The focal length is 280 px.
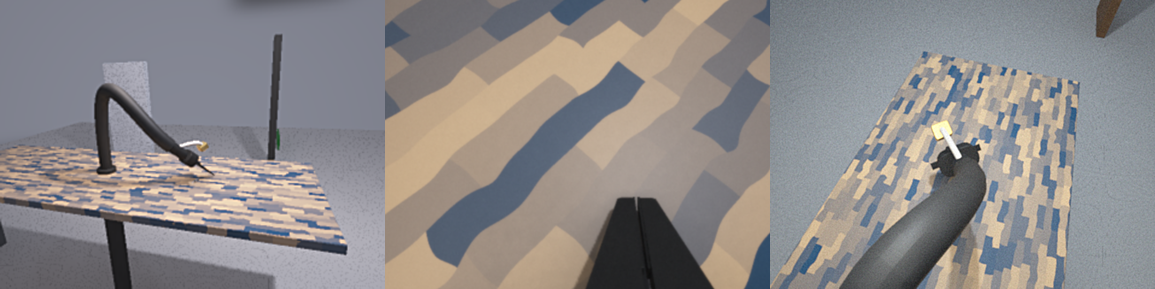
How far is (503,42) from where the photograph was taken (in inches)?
6.32

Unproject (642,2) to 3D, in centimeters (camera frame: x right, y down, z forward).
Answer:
(4.3, -9.2, 18.0)

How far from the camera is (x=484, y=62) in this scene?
0.504 feet

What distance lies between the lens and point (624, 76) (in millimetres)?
152

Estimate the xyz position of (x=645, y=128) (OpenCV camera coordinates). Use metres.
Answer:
(0.035, -0.008, 0.138)

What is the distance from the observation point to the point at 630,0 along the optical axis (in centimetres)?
18.1

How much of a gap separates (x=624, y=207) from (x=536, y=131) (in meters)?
0.06

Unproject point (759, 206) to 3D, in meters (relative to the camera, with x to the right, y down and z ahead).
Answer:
(0.084, 0.029, 0.121)

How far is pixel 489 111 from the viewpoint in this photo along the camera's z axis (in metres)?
0.14

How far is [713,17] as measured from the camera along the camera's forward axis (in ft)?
0.58

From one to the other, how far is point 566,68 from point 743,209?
0.371 feet

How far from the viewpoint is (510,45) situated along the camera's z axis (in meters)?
0.16

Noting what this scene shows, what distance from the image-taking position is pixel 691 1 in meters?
0.18

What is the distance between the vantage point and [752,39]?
169 mm
